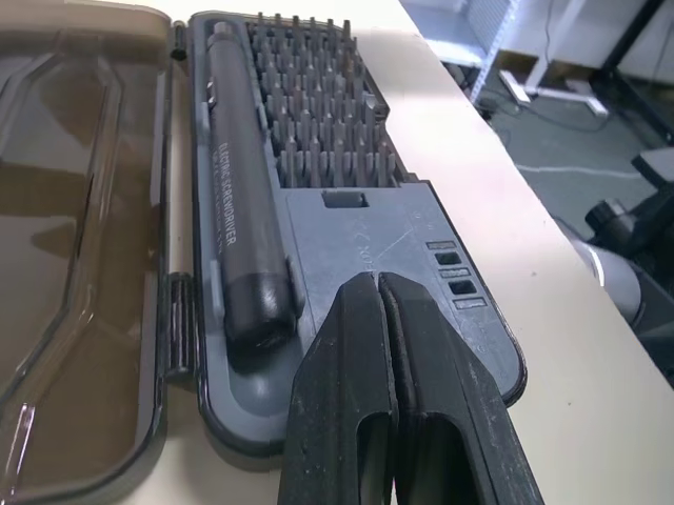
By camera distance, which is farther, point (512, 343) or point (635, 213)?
point (635, 213)

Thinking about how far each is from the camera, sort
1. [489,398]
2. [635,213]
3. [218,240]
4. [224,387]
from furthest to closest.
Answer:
[635,213]
[218,240]
[224,387]
[489,398]

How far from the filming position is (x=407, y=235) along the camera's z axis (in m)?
0.13

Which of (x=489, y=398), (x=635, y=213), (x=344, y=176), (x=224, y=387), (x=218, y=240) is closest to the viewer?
(x=489, y=398)

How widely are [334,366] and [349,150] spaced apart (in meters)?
0.10

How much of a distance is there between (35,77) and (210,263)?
124mm

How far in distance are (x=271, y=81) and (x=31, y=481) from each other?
0.15 meters

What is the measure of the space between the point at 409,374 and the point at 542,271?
112mm

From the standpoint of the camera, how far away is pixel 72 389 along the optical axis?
0.297 ft

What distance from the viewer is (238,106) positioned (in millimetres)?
146

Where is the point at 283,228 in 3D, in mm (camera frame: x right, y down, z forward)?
(-15, -7, 121)

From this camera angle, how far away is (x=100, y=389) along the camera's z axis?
91mm

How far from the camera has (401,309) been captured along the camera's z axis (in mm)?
76

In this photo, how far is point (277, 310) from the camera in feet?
0.32

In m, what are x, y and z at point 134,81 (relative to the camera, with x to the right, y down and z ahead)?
(-0.083, -0.071, 0.170)

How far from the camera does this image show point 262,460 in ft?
0.28

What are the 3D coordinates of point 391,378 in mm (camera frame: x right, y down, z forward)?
(8, 19, 62)

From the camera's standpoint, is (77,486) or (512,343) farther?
(512,343)

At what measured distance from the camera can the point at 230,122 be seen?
140 millimetres

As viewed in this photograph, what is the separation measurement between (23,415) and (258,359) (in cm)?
5.0

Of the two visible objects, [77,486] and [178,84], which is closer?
[77,486]

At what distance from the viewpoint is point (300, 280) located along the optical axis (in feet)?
0.36

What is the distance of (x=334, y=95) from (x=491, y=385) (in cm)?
14.1
